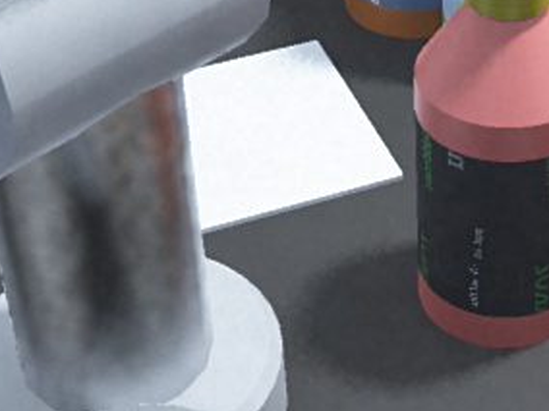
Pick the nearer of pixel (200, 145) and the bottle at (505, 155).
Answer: The bottle at (505, 155)
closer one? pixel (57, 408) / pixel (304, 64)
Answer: Pixel (57, 408)
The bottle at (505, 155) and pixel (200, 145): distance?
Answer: 18.8 cm
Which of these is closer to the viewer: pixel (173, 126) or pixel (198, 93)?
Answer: Pixel (173, 126)
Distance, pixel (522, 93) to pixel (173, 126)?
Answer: 12.1 cm
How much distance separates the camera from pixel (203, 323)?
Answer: 59.1 cm
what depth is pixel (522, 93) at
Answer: 57.8 cm
